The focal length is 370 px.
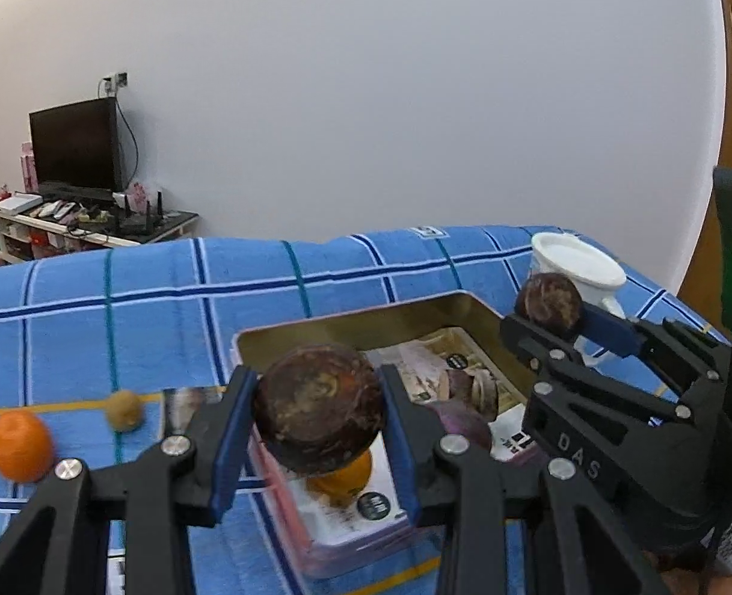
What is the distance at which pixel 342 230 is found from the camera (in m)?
1.344

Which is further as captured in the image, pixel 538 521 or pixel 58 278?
pixel 58 278

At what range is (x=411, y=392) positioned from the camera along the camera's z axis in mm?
263

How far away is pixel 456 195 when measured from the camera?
119.8 centimetres

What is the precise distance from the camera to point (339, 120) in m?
1.154

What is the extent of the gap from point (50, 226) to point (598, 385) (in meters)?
1.865

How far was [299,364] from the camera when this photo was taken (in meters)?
0.107

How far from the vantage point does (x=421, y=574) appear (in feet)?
0.486

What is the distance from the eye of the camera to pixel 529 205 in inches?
45.35

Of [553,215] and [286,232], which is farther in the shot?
[286,232]

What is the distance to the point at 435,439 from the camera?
84mm

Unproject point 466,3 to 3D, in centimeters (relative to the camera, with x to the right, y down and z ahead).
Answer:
(36.4, -92.5, 87.0)

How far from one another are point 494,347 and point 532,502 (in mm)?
238

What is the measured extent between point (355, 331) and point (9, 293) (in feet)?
0.959

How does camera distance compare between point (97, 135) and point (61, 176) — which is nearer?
point (97, 135)

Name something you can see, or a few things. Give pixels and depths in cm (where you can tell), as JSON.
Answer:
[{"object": "dark brown round fruit", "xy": [320, 407], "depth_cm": 10.0}, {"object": "purple fruit", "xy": [464, 422], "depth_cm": 18.4}, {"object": "orange", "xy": [344, 476]}, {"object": "tin box", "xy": [362, 323], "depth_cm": 27.3}, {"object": "blue plaid cloth", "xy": [85, 305], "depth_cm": 22.1}]

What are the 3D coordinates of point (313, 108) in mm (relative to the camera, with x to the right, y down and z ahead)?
(-166, -655, 1150)

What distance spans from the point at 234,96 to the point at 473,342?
1.296 m
